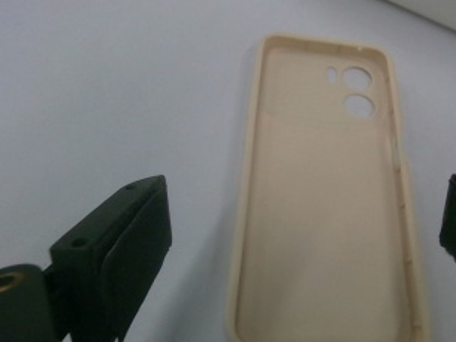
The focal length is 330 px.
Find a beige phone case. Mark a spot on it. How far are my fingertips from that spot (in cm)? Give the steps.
Where the fingertips would meet: pixel (300, 192), depth ~ 11.4 cm
Beige phone case: pixel (326, 291), depth ~ 13.9 cm
Ahead = object depth - fingertip depth = 13.9 - 11.4 = 2.5 cm
Right of the fingertips ~ 1.4 cm
Down from the fingertips ~ 4.4 cm
Distance = sqrt(ahead**2 + right**2 + down**2) = sqrt(2.5**2 + 1.4**2 + 4.4**2) = 5.3 cm
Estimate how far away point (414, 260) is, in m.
0.145
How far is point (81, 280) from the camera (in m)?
0.060
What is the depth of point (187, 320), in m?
0.127
